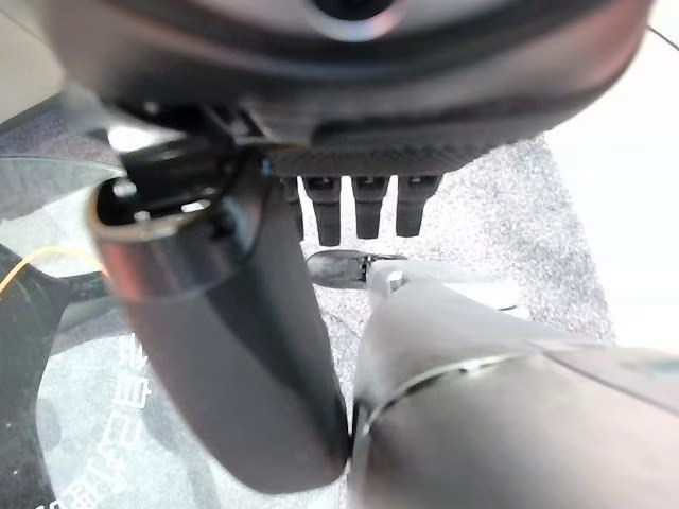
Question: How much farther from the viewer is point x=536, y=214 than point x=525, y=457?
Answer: 47.5 centimetres.

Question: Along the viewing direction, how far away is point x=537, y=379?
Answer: 8.0 centimetres.

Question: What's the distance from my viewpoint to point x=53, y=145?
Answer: 58.4 centimetres.

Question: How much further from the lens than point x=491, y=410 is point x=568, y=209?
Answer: 46.3 centimetres.

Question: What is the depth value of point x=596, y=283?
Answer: 53.0 centimetres.

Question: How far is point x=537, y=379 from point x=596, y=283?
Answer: 59.3 centimetres.

